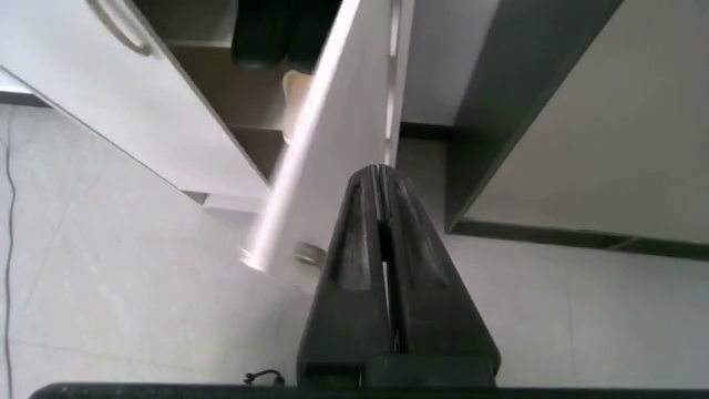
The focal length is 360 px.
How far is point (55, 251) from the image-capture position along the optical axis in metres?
1.010

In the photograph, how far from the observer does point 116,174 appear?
42.27 inches

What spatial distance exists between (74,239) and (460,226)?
1.086 meters

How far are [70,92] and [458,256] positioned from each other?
3.006 ft

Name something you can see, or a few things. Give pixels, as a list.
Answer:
- open cabinet door [321, 144]

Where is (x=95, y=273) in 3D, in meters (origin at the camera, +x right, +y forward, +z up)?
(-0.693, 0.977, -0.202)

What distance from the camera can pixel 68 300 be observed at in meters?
0.964

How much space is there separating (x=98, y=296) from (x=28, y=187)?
44.7 centimetres

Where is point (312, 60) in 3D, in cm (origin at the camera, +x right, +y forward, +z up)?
(-5.0, 47.8, 18.4)

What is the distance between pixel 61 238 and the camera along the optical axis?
3.358ft

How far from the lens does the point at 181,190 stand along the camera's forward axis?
1.020 m

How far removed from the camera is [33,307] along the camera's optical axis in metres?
0.966

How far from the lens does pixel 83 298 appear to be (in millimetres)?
964

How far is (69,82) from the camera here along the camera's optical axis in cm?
54.1
